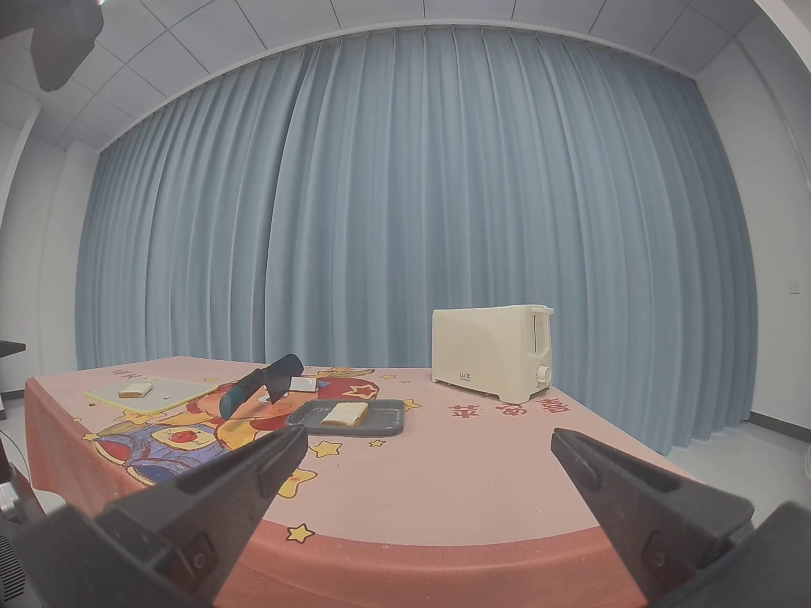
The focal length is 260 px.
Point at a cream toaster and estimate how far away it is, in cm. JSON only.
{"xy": [497, 349], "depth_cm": 41.9}
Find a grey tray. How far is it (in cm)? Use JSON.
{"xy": [386, 414], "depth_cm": 35.8}
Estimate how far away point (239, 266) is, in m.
1.24
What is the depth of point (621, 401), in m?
1.12
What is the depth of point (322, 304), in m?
1.25
